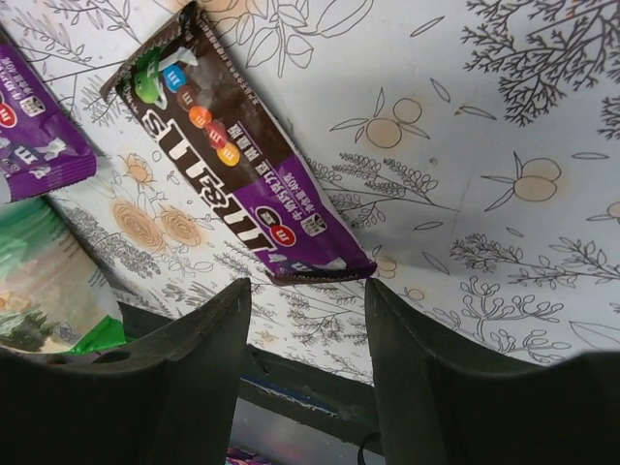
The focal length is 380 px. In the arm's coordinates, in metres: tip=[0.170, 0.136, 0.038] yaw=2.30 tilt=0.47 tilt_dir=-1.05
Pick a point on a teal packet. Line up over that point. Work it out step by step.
Teal packet: pixel (59, 307)
Where the gripper would land: (319, 266)
Error right in the picture ≈ -0.185 m
Error up in the picture ≈ -0.104 m
Picture right, in the arm's axes = (cos(yaw), sin(yaw)) = (cos(2.30), sin(2.30)) = (-0.666, 0.746)
Picture up, in the arm's axes = (-sin(yaw), cos(yaw)) = (-0.746, -0.666)
Move = error right × picture right + error up × picture up = -0.185 × (-0.666, 0.746) + (-0.104) × (-0.746, -0.666) = (0.201, -0.069) m
Goal = tip + move = (0.170, 0.136) + (0.201, -0.069) = (0.371, 0.067) m
Distance to move = √(0.201² + (-0.069)²) = 0.213 m
Lined up already (within 0.02 m)? 0.213 ≥ 0.02, so no
